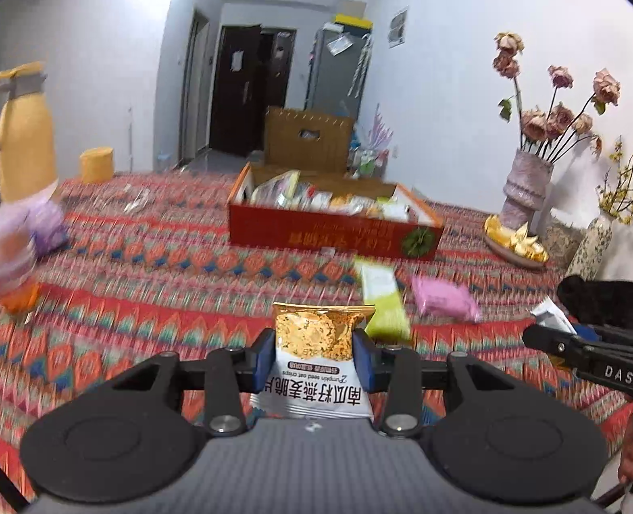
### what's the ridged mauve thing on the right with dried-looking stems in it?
It's a vase holding dusty pink flowers.

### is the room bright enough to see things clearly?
Yes, the room is evenly lit and the main objects are easy to make out.

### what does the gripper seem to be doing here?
picking up or holding a snack packet

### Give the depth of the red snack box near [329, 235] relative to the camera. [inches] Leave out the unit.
16.9

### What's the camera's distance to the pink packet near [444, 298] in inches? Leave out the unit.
13.9

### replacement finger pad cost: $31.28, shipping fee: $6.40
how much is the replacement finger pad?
The replacement finger pad costs $31.28.

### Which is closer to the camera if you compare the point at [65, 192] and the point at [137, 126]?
point at [65, 192]

